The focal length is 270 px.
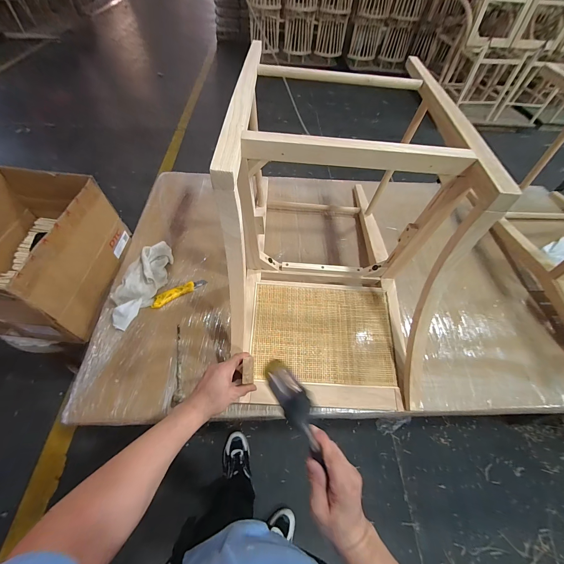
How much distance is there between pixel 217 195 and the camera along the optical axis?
47.7 centimetres

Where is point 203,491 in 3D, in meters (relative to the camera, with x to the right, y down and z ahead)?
(-0.342, 0.915, 1.169)

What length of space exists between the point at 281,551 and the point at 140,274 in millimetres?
731

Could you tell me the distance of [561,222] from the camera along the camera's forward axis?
121.7 centimetres

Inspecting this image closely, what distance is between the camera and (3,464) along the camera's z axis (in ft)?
3.727

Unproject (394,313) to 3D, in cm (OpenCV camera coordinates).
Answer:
(33.0, 9.1, 78.6)

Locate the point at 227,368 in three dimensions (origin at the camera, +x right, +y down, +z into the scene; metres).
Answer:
(-0.109, 0.173, 0.534)

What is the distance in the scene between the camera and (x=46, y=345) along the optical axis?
839 mm

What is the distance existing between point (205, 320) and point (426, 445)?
1235 mm

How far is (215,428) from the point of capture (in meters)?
1.337

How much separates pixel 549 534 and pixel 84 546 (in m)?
1.697

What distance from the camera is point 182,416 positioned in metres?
0.459

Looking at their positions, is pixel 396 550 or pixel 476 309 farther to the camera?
pixel 396 550

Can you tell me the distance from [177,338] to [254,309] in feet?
0.762

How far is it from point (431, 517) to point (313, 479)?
1.186 meters

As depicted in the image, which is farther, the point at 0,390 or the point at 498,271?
the point at 0,390

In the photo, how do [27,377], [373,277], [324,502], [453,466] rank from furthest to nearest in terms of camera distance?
[27,377]
[453,466]
[373,277]
[324,502]

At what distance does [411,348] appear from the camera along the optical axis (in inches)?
26.38

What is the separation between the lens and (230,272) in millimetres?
597

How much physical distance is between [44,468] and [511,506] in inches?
79.65

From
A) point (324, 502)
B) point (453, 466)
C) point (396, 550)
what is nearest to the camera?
point (324, 502)

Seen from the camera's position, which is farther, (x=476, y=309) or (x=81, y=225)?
(x=476, y=309)

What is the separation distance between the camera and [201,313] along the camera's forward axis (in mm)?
809
